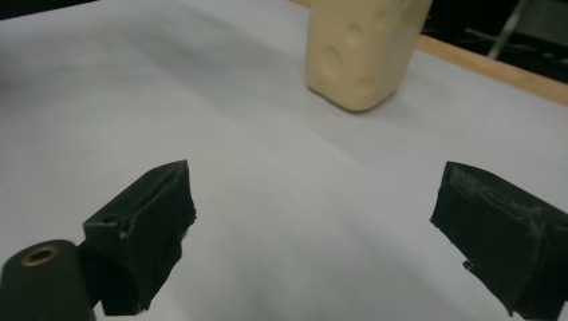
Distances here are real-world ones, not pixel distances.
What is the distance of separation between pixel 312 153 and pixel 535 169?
0.612ft

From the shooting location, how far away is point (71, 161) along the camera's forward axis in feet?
0.782

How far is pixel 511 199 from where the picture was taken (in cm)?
6.6

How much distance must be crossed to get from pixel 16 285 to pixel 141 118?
0.251 metres

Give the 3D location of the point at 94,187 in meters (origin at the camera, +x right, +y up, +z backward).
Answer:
(-0.144, -0.021, -0.221)

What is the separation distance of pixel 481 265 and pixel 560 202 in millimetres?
216

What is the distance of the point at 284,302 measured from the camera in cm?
16.9

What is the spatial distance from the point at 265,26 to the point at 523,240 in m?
0.426

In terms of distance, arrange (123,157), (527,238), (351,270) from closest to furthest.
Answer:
(527,238) < (351,270) < (123,157)

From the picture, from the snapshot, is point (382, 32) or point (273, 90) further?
point (273, 90)

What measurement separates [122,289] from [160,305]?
122 millimetres

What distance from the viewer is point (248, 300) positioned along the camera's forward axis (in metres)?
0.169

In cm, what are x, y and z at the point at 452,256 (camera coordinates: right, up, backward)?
(11.0, -6.3, -19.0)

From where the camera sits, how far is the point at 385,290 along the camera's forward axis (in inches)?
6.86

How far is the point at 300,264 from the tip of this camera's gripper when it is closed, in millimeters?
94

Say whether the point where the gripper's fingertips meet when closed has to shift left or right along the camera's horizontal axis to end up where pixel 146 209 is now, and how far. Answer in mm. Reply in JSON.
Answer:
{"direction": "left", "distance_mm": 40}

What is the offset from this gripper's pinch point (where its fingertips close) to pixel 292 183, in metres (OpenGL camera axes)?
(-0.002, -0.012, -0.116)

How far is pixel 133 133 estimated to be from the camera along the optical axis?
263 millimetres

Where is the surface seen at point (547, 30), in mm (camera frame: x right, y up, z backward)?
(1149, 568, -1265)

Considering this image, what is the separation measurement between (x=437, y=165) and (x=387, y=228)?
82mm

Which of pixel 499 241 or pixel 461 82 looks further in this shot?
pixel 461 82

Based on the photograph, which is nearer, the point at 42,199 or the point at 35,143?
the point at 42,199

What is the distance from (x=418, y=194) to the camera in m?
0.223

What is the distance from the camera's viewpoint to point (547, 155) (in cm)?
25.4

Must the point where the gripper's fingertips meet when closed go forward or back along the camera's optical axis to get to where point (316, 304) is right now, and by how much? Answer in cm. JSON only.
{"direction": "forward", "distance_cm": 5.6}

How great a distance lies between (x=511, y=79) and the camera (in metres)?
0.373

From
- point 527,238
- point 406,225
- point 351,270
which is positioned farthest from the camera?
point 406,225
